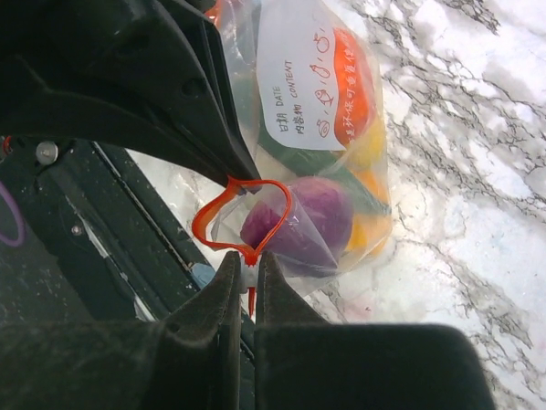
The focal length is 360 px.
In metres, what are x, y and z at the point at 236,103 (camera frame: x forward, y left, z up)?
(0.177, 0.018, 0.050)

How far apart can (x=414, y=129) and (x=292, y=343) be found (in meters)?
0.37

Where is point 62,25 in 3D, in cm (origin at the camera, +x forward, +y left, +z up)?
(7.8, 4.6, 3.9)

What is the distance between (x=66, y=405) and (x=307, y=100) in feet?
0.57

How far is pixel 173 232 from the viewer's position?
40.9 centimetres

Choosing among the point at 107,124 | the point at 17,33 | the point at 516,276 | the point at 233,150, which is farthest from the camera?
the point at 516,276

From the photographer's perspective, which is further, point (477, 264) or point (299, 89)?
point (477, 264)

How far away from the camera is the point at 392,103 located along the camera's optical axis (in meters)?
0.37

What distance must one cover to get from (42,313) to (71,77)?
443 millimetres

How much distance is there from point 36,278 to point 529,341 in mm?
546

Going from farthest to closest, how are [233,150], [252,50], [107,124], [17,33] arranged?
[252,50] > [233,150] > [107,124] > [17,33]

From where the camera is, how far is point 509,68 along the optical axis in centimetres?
35.2

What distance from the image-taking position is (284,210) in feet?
0.54

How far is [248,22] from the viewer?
17.6 centimetres

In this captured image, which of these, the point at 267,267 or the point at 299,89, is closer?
the point at 267,267

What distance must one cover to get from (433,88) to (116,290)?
1.345ft

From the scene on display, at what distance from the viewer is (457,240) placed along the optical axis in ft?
1.16

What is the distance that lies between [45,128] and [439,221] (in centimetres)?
35.0

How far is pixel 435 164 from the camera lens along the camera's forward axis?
36.1 centimetres

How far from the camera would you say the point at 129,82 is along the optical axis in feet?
0.32

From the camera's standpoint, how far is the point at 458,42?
14.20 inches

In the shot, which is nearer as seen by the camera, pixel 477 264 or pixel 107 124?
pixel 107 124

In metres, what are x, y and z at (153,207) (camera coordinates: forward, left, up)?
(0.412, 0.138, -0.003)
